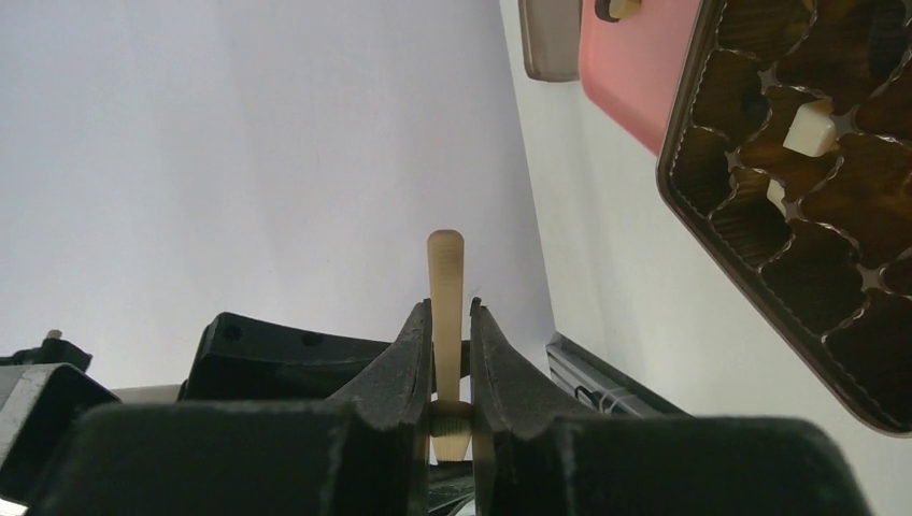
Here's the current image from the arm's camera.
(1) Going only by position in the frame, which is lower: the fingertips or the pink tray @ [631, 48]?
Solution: The fingertips
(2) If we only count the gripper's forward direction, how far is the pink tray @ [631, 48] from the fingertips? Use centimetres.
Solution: Roughly 30.3 cm
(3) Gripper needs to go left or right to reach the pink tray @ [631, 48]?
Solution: Right
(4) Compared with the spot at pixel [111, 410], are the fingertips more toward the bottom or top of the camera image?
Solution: Top
